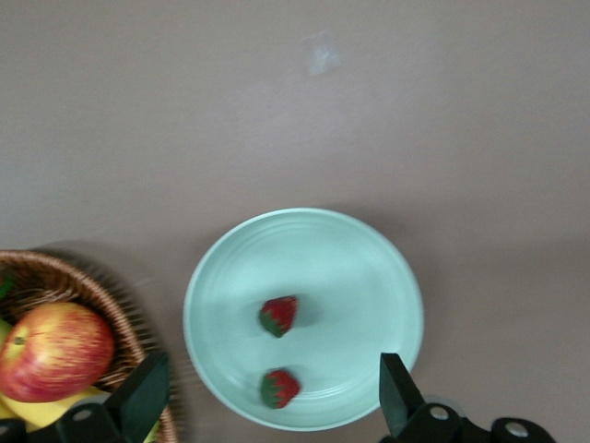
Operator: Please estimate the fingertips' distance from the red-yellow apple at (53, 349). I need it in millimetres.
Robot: 193 mm from the fingertips.
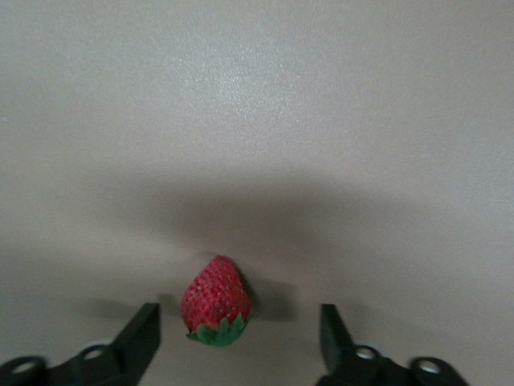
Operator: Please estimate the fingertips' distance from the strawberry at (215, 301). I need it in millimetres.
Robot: 34 mm from the fingertips.
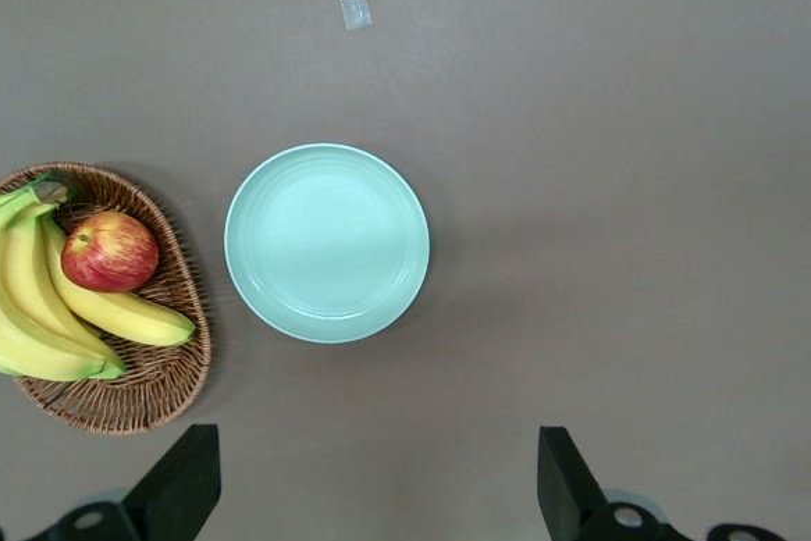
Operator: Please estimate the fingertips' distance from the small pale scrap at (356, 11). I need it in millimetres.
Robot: 433 mm from the fingertips.
